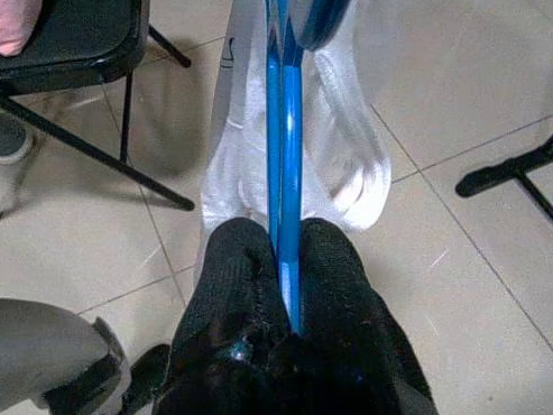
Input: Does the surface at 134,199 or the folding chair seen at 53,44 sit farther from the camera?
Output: The surface at 134,199.
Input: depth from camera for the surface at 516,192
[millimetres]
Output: 959 millimetres.
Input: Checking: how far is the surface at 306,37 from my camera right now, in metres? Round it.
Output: 0.07 metres.
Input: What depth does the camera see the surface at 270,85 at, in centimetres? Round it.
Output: 10 centimetres.
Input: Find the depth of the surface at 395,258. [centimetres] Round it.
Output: 91 centimetres.
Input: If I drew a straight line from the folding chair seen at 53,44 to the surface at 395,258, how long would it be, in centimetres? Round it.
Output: 71 centimetres.
